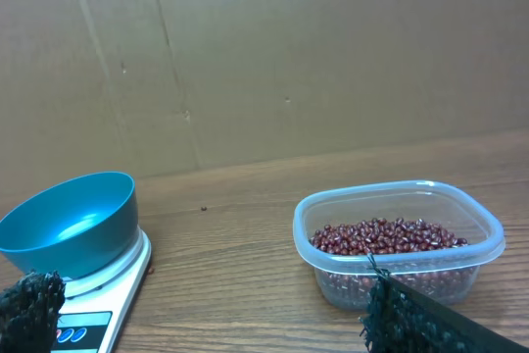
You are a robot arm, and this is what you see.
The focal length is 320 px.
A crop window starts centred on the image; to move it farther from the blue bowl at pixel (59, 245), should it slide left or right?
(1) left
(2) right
(2) right
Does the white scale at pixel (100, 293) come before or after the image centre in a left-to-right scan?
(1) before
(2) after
(1) before
